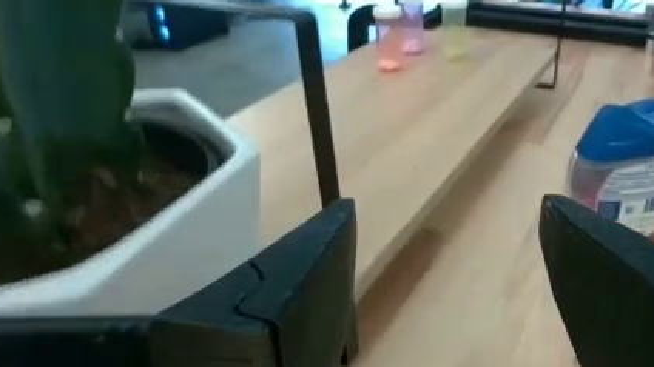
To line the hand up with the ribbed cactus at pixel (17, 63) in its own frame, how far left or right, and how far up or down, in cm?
Left 10.7 centimetres / up 2.9 centimetres.
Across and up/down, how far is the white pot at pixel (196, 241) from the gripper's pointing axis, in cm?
Left 7.1 centimetres / down 2.6 centimetres.
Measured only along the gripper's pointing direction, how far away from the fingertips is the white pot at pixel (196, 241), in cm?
Approx. 3.2 centimetres.
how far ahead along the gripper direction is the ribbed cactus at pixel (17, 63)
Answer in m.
Approx. 0.026 metres.
